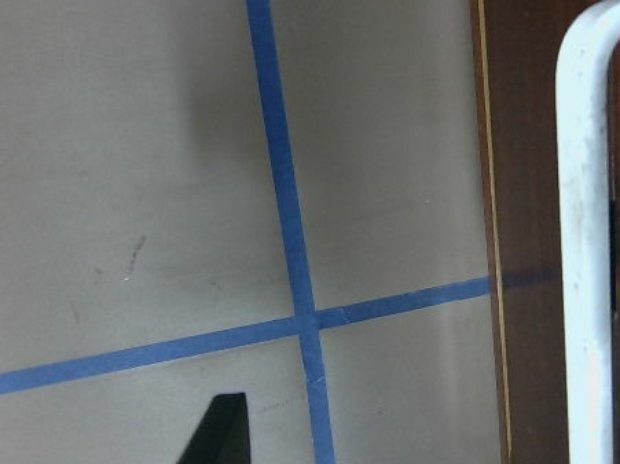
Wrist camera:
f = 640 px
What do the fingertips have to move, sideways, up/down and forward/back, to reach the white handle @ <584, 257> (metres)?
The fingertips need to go 0.038 m to the right, 0.035 m up and 0.010 m forward.
